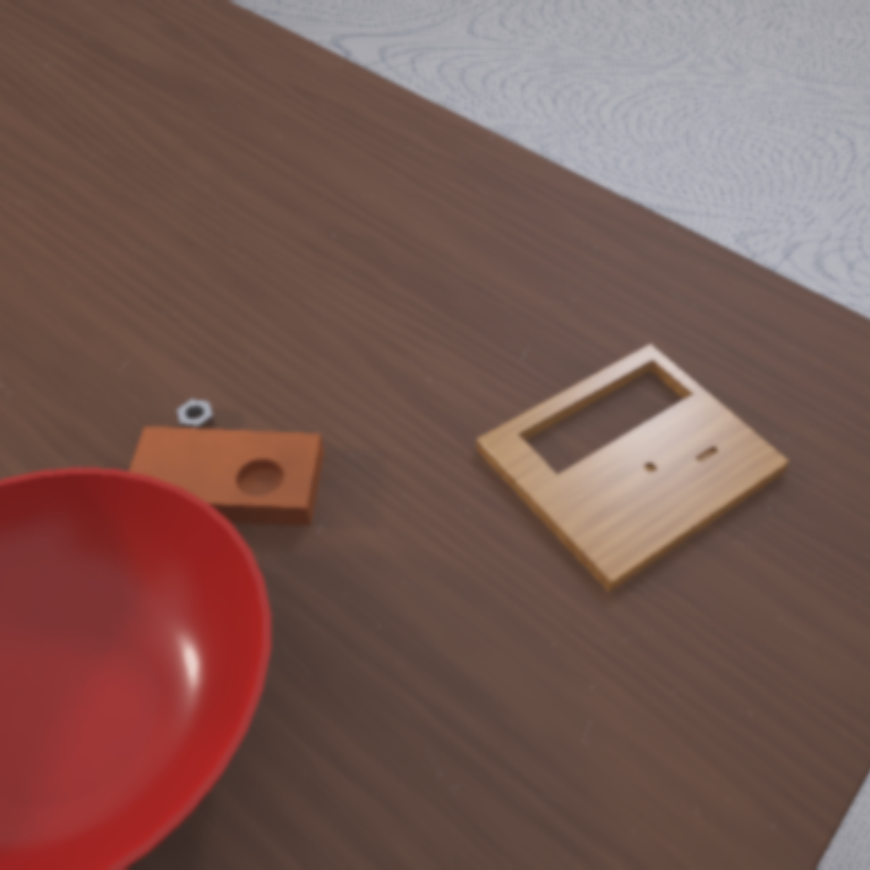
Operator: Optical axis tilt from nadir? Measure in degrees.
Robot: 40°
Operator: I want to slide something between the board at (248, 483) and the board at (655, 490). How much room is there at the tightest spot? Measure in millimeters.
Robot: 80 mm
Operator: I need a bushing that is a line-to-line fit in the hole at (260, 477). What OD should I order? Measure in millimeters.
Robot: 23 mm
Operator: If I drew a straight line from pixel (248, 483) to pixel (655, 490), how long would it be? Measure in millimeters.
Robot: 203 mm
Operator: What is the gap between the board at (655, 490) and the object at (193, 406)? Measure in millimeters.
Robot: 140 mm
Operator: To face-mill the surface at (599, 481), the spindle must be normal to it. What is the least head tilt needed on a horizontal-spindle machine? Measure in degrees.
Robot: 90°
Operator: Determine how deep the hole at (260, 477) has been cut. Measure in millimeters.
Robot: 8 mm
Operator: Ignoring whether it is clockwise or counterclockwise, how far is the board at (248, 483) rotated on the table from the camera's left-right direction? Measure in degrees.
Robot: 3°
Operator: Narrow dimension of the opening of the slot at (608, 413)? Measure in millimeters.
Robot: 33 mm
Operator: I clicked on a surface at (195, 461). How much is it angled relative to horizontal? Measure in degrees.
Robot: 0°
